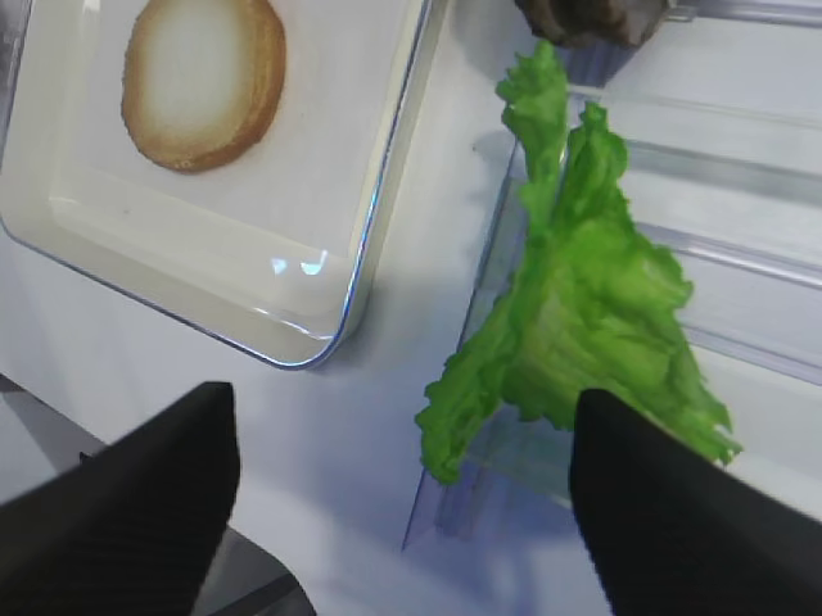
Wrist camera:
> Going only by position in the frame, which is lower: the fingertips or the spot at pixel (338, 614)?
The spot at pixel (338, 614).
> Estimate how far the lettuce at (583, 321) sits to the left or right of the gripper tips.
Right by 4.2 centimeters.
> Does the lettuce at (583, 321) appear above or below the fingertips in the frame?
Above.
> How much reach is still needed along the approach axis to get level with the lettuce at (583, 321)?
~3.4 centimeters.
